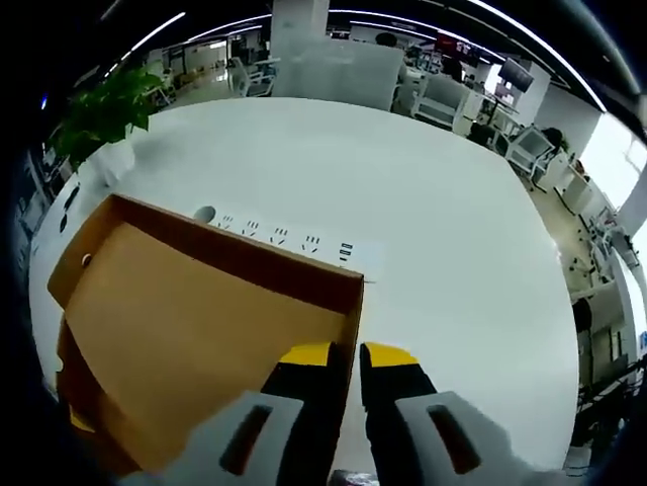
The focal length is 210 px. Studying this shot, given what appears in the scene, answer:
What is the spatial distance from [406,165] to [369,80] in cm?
44.9

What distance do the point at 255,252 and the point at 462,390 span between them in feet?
0.79

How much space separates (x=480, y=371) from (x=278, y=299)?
23.2 centimetres

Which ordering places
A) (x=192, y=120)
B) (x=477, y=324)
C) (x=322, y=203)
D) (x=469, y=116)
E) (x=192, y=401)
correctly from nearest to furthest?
1. (x=192, y=401)
2. (x=477, y=324)
3. (x=322, y=203)
4. (x=192, y=120)
5. (x=469, y=116)

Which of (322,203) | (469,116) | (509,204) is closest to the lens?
(322,203)

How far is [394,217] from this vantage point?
0.974 ft

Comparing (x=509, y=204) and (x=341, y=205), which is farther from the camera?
(x=509, y=204)

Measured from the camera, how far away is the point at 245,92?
1.78m

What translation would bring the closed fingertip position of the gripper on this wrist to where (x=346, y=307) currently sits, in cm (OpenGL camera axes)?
(-0.7, 1.6, -0.9)

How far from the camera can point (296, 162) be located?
355 millimetres

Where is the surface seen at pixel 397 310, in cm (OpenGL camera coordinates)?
(6.2, -6.8, -21.6)

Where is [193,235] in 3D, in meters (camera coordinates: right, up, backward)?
(-0.107, 0.008, -0.129)

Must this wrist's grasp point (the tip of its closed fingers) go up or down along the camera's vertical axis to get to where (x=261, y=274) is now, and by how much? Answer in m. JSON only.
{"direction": "up", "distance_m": 0.036}

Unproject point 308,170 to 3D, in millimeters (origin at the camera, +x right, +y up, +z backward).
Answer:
(-53, 129, -343)

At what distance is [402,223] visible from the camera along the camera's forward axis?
0.29 metres

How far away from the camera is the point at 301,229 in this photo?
0.877 ft

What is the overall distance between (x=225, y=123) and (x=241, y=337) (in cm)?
59.3

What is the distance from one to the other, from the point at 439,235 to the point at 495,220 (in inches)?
6.59

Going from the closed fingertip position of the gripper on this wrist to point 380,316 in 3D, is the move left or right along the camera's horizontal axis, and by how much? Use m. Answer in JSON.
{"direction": "right", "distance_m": 0.031}

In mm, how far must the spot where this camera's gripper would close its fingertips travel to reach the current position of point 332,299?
28

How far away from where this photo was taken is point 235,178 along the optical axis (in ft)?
1.04

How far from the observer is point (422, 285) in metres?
0.24

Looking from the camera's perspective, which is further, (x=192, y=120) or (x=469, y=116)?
(x=469, y=116)

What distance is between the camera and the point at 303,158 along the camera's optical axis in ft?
1.20

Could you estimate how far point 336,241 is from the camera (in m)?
0.26

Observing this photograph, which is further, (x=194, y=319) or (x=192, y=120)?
(x=192, y=120)

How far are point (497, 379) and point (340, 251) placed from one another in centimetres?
25.9
